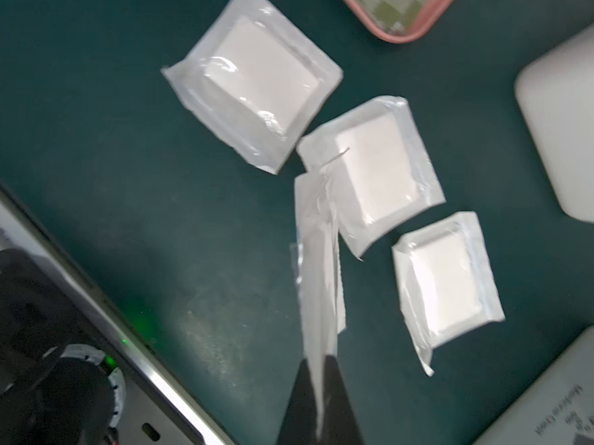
Weighing the surface at x=280, y=338 against the surface at x=76, y=345 for camera distance, the nearer is the surface at x=76, y=345.
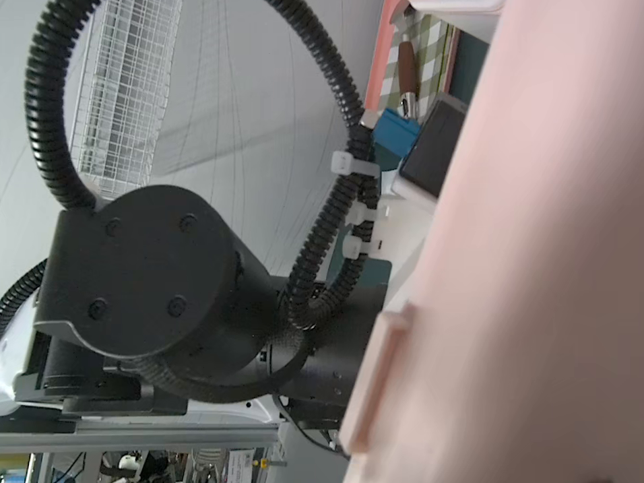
Weighing the surface at x=193, y=395 against the surface at x=548, y=20 for camera distance, the nearer is the surface at x=548, y=20.
